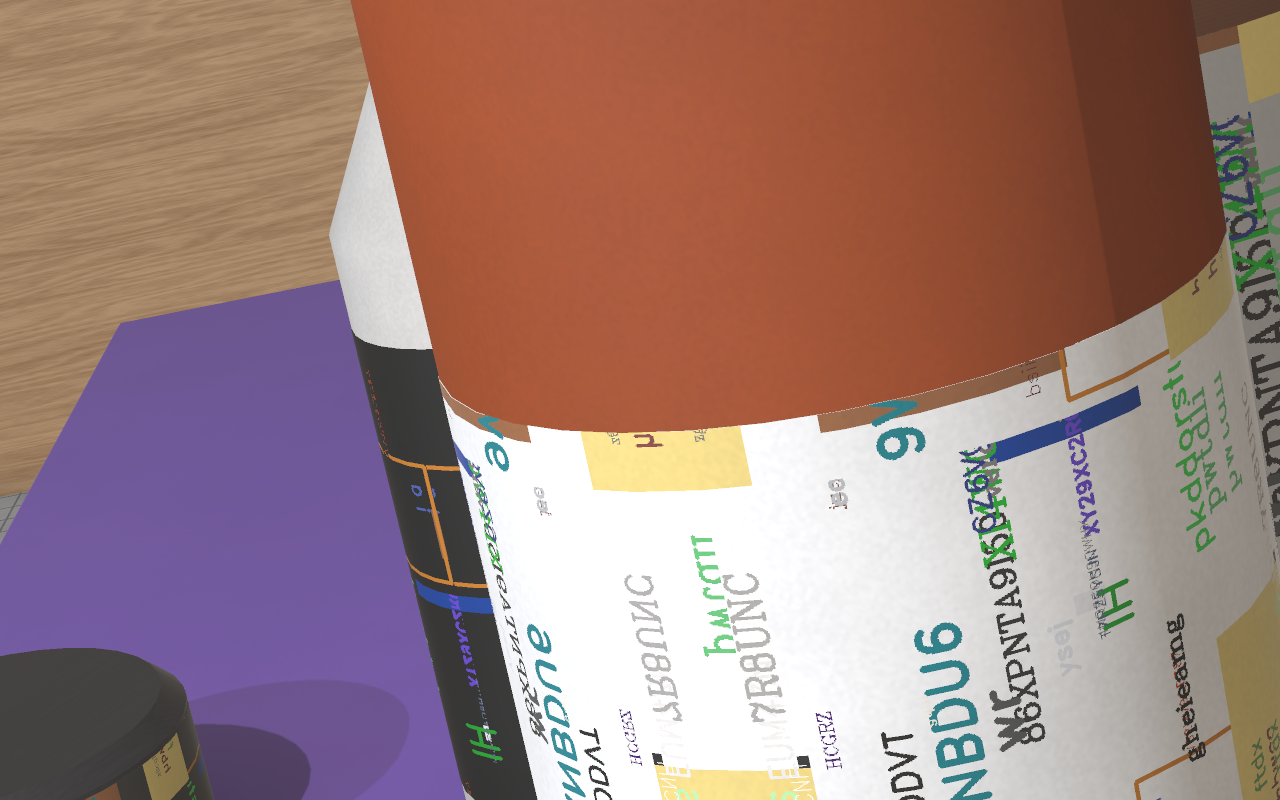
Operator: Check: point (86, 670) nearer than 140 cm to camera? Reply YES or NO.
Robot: YES
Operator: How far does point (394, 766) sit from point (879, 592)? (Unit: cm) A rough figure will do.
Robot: About 35 cm.
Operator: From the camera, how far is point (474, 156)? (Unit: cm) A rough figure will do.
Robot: Its depth is about 33 cm.
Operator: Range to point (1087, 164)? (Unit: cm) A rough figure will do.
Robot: 33 cm from the camera.
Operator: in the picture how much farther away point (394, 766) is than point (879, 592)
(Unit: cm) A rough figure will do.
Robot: Around 33 cm, I think.
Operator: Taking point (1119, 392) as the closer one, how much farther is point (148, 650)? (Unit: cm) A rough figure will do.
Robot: Point (148, 650) is farther by 42 cm.
